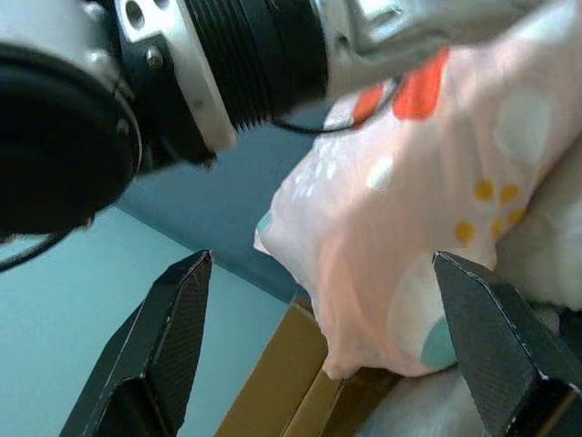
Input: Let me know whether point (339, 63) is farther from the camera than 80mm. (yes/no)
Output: yes
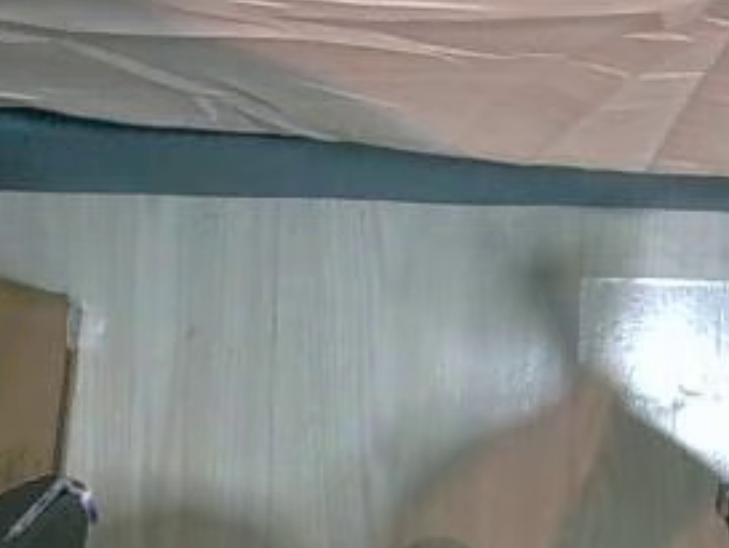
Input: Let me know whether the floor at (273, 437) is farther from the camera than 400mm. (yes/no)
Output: yes
